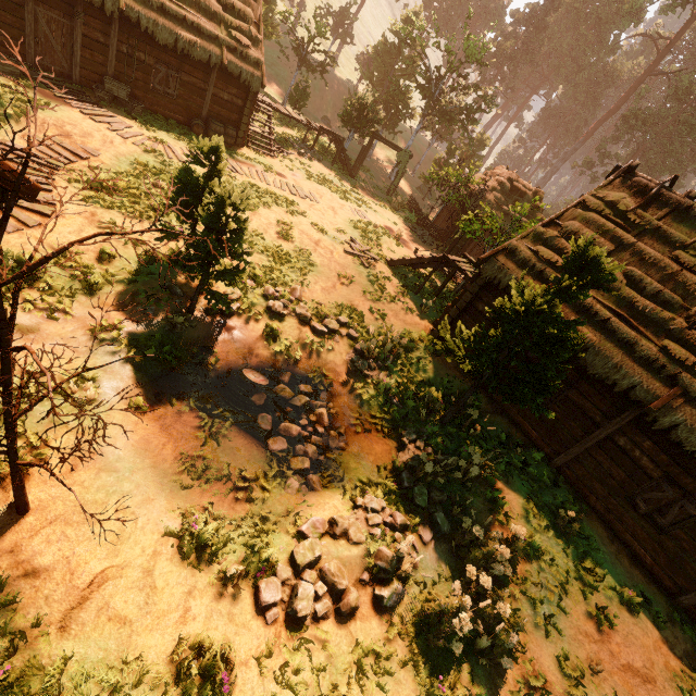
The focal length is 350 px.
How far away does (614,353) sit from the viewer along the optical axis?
30.8ft

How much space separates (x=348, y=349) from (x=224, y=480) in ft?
19.8

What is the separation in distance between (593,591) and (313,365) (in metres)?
8.98

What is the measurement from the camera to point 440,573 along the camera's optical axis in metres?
7.53

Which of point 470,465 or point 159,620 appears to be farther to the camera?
point 470,465

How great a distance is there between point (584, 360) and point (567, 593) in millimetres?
5795

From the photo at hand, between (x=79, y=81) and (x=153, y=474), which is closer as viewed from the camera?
(x=153, y=474)

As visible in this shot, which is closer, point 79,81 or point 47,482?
point 47,482

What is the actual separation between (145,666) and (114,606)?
2.85 ft

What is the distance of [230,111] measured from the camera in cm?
1823

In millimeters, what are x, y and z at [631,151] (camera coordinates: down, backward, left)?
(-29349, -52031, -42357)

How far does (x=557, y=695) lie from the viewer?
20.8ft

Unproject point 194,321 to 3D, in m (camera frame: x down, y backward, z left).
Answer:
(-0.71, -9.24, 4.09)

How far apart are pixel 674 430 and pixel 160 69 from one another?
23.1 m

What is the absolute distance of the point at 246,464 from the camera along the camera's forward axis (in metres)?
7.70

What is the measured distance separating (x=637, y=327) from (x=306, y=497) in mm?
9835

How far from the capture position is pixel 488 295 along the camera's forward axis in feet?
39.5

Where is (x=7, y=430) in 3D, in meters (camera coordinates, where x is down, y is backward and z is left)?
(0.97, -4.10, 4.02)

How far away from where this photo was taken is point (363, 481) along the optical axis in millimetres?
8734

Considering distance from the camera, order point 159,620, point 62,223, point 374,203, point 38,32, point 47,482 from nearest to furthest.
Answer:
1. point 159,620
2. point 47,482
3. point 62,223
4. point 38,32
5. point 374,203

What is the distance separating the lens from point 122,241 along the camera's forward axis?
9828 millimetres

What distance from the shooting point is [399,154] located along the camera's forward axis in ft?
94.2

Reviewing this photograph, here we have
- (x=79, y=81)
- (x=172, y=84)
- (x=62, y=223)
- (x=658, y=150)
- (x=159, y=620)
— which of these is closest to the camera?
(x=159, y=620)
